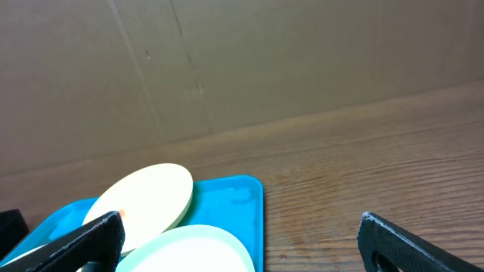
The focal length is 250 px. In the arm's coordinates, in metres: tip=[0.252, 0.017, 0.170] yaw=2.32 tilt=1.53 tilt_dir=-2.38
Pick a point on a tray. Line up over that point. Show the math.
Tray: pixel (234, 198)
Spot straight below the gripper: below the picture
Offset right in the picture ≈ -0.058 m
Offset up in the picture ≈ 0.234 m
Picture right, in the arm's axes = (cos(yaw), sin(yaw)) = (cos(2.32), sin(2.32)) = (-0.681, 0.732)
Picture up, in the arm's axes = (-sin(yaw), cos(yaw)) = (-0.732, -0.681)
Move = offset right × picture right + offset up × picture up = -0.058 × (-0.681, 0.732) + 0.234 × (-0.732, -0.681) = (-0.132, -0.202) m
Goal = tip + move = (0.252, 0.017) + (-0.132, -0.202) = (0.120, -0.185) m
Distance to move = √((-0.132)² + (-0.202)²) = 0.241 m
Already lined up (within 0.02 m)? 0.241 ≥ 0.02, so no
